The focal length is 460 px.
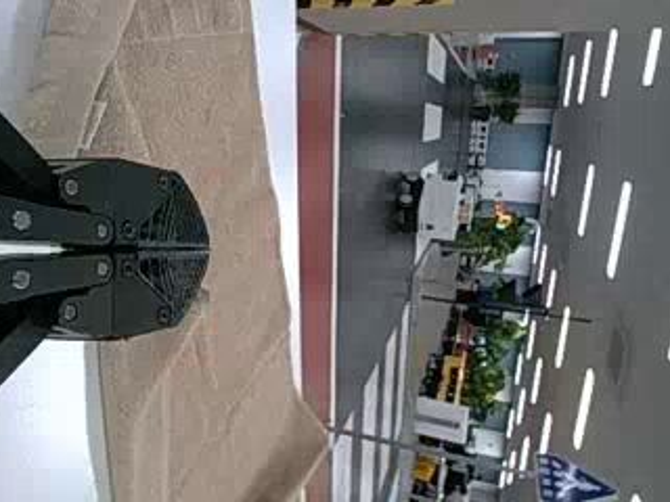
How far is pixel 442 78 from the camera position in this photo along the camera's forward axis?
7488 mm

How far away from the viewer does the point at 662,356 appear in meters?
3.891

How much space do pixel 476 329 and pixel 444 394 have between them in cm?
489.7

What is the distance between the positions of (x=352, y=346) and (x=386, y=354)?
1.564 metres

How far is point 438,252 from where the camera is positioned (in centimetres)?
849.6

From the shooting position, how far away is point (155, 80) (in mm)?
315

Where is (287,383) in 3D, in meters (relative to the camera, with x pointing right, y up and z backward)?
(-0.061, -0.174, -0.598)

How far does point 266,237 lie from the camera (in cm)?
48.9

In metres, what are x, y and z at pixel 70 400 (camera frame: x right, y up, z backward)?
(-0.175, -0.100, -0.309)

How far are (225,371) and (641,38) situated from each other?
23.332 ft

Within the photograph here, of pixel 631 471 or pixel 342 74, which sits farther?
pixel 631 471

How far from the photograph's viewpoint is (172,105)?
1.092ft

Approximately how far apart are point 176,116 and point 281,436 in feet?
1.413

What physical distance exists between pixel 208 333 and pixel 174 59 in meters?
0.226

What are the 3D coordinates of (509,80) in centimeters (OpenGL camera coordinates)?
(514.7, 502.6, -1300.4)

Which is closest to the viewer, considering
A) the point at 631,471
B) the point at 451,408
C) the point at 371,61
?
the point at 371,61

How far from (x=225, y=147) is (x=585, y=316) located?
768.9 cm

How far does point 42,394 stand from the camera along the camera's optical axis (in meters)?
0.291

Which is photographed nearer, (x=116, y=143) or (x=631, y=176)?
(x=116, y=143)

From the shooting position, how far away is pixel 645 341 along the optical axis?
170.39 inches

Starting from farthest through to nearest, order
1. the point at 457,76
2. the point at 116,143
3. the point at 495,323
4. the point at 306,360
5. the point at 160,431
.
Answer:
the point at 495,323 > the point at 457,76 > the point at 306,360 > the point at 160,431 > the point at 116,143

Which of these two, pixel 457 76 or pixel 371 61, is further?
pixel 457 76

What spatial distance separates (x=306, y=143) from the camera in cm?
260.0
